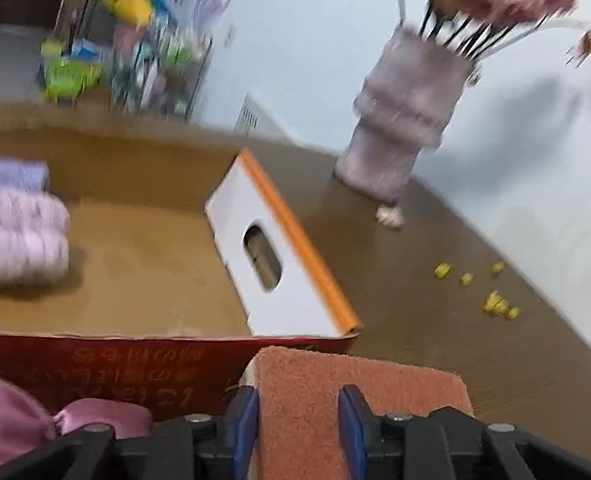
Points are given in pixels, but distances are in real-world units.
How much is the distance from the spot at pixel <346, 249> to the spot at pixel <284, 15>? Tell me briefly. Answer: About 122.0 centimeters, straight-line.
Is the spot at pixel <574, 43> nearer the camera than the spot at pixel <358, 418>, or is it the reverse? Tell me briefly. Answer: Pretty sure it's the spot at pixel <358, 418>.
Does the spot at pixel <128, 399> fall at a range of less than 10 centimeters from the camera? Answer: No
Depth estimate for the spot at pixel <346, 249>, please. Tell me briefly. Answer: I'd say 49.2 centimeters.
